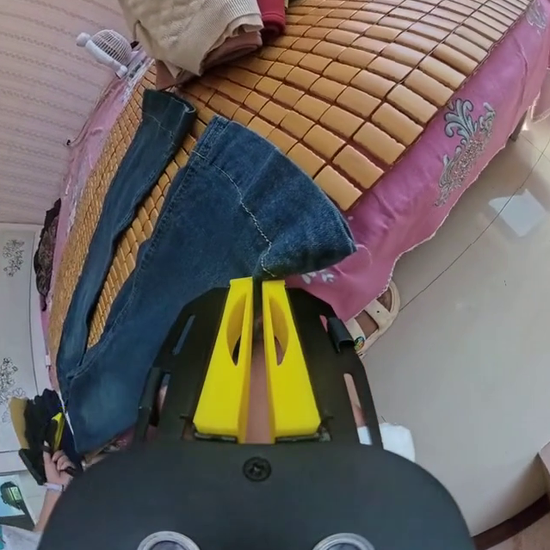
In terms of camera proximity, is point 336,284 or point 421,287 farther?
point 421,287

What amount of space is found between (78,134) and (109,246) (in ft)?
4.69

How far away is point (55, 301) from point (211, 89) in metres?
1.04

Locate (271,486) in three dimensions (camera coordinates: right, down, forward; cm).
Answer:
(0.0, 4.5, 4.0)

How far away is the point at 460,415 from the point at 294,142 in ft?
2.01

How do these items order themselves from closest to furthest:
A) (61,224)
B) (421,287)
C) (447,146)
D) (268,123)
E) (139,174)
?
(447,146) < (268,123) < (139,174) < (421,287) < (61,224)

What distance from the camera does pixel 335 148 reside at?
15.4cm

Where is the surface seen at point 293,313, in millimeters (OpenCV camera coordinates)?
(7, 15, 94)

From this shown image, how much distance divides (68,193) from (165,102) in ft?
3.23

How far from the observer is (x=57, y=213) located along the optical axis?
97.1cm

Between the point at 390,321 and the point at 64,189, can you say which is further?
the point at 64,189

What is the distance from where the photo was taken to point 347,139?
0.492 ft

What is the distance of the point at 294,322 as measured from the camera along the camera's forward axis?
8.9cm

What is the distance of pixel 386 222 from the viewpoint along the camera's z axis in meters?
0.17

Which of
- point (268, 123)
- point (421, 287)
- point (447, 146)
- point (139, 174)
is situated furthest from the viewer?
point (421, 287)

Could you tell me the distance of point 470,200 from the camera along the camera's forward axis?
1.408 ft

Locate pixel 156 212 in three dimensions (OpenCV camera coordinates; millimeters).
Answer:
(-152, -81, 282)

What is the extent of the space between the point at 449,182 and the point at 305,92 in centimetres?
15.0

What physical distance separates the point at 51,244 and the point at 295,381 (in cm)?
139.5

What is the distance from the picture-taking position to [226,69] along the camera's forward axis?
0.24 m

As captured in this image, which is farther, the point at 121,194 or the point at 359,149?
the point at 121,194

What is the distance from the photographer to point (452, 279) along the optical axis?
44.8 cm

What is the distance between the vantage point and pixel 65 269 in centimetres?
63.7
